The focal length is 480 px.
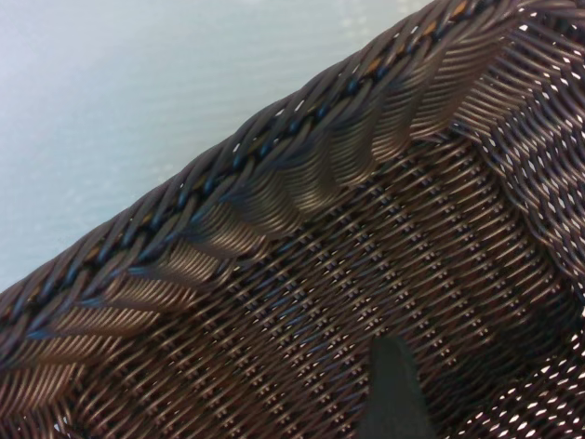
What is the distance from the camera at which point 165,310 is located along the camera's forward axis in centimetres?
24.5

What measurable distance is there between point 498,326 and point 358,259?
0.08m

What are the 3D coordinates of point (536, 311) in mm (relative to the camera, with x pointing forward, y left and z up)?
(260, -131, -49)

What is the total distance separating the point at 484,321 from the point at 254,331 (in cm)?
12.3

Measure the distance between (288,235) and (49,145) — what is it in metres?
0.13

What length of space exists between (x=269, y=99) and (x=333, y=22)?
0.05m

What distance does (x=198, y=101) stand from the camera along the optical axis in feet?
0.80

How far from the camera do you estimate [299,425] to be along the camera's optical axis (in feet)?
0.85

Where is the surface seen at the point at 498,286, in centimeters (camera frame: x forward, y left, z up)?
(25.7, -11.0, -3.5)

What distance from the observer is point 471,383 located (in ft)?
0.86

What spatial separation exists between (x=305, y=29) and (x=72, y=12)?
11.4 centimetres

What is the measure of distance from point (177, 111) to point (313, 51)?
0.07m

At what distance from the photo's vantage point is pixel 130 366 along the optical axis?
0.25m

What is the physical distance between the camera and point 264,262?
24.9 centimetres

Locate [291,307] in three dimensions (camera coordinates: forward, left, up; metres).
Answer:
(0.253, 0.000, -0.046)

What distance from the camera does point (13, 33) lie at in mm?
234

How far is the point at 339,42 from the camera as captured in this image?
0.795 ft

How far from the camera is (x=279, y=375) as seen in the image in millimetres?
256
